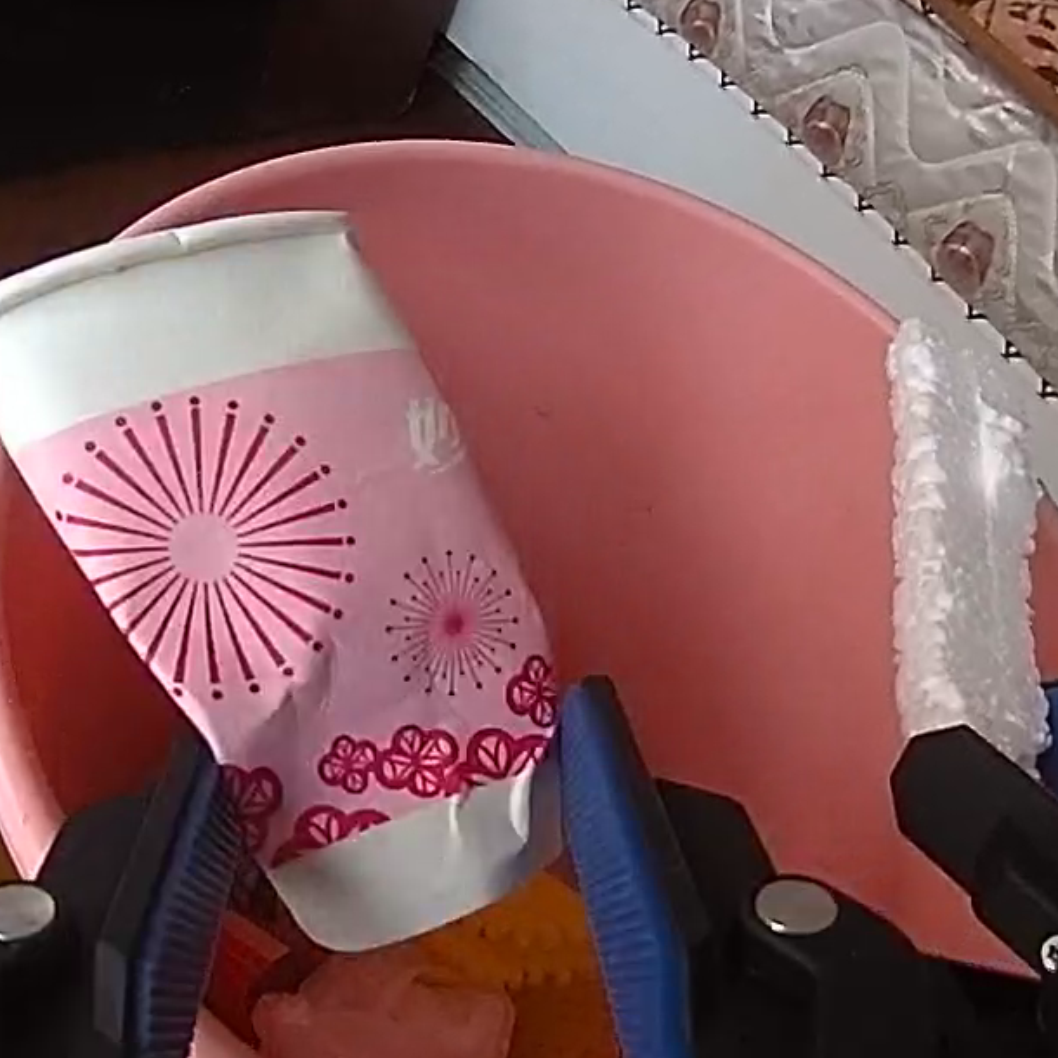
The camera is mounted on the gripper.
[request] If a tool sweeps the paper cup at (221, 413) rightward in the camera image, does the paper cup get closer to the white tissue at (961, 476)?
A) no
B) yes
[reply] B) yes
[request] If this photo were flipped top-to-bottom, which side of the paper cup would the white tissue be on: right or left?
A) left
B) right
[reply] B) right
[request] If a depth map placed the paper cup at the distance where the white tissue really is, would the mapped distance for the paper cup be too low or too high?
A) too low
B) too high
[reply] B) too high
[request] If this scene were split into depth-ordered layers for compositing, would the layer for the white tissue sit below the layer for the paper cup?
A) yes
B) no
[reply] A) yes
